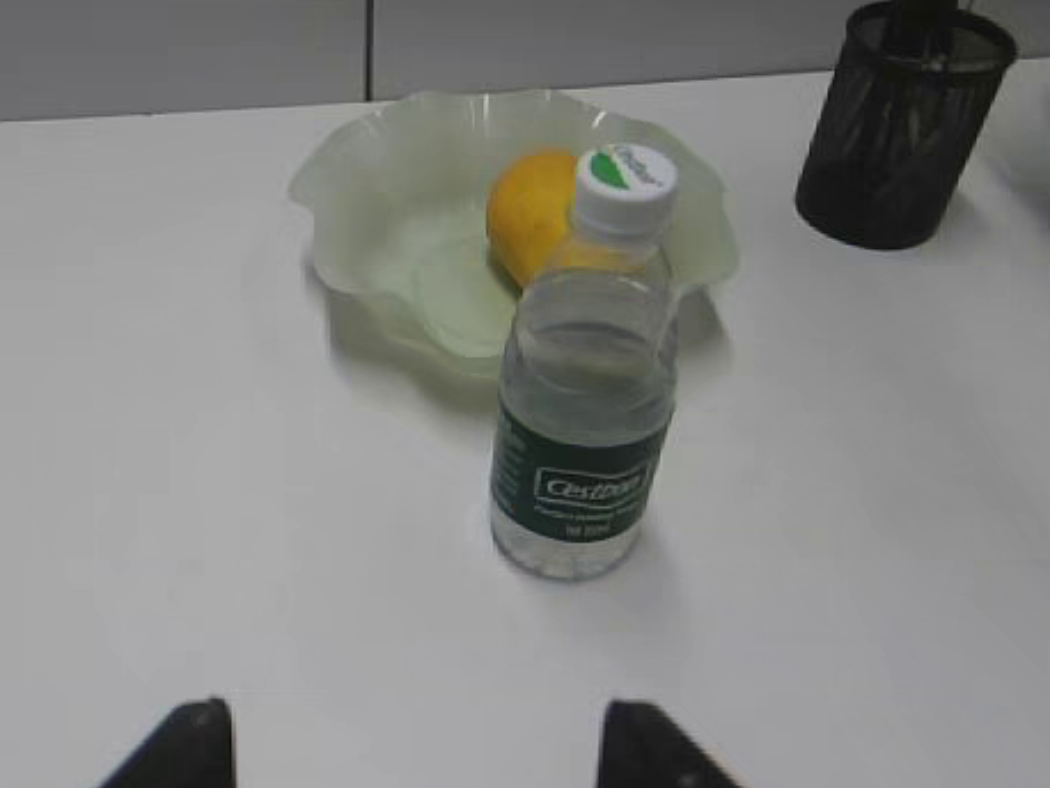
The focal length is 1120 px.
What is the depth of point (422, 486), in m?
0.48
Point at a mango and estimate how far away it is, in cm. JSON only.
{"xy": [526, 200], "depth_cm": 54.2}
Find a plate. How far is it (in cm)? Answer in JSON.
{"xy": [367, 200], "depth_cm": 57.8}
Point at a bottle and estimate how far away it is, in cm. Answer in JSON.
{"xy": [581, 431], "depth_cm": 38.7}
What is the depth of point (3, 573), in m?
0.44
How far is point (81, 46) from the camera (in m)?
0.65
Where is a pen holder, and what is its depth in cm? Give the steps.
Position in the image: (892, 136)
Edge pixels: (825, 102), (970, 147)
Apparent span = √((970 − 825)² + (147 − 102)²) = 152 px
Actual span ≈ 7.4 cm
Distance from the camera = focal length × actual span / apparent span = 1120 × 7.4 / 152 = 54.5 cm
